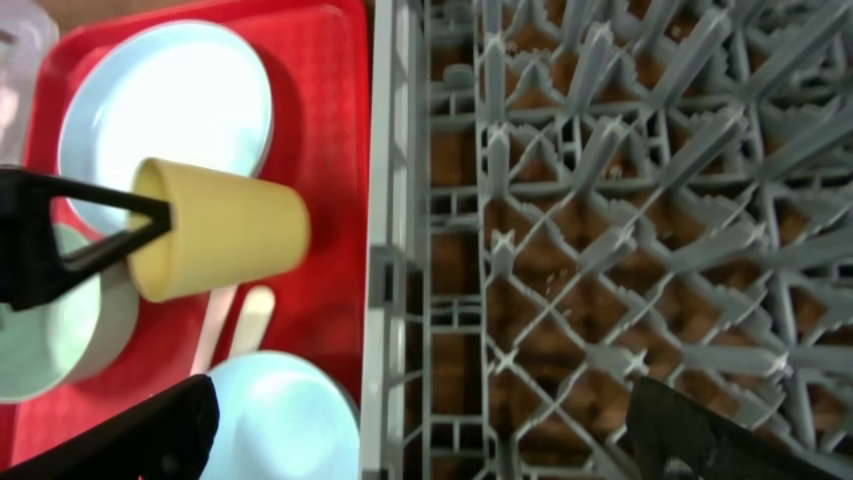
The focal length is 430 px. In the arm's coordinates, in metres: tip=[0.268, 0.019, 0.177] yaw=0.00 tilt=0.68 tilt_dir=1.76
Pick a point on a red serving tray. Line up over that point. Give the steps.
Red serving tray: pixel (307, 34)
Where the gripper would land: (466, 362)
Gap right in the image: about -0.125 m
Gap up in the image: about 0.252 m
Image right, in the arm's axes = (cos(yaw), sin(yaw)) = (cos(0.00), sin(0.00)) = (1.000, 0.000)
Image up, in the arm's axes = (-sin(yaw), cos(yaw)) = (0.000, 1.000)
Move = gap right * image right + gap up * image up = -0.125 * (1.000, 0.000) + 0.252 * (0.000, 1.000) = (-0.125, 0.252) m
Target = tip + move = (0.268, 0.019) + (-0.125, 0.252) = (0.143, 0.271) m
Length of the move = sqrt((-0.125)^2 + 0.252^2) = 0.281 m
Lined up already (within 0.02 m)? 0.281 >= 0.02, so no
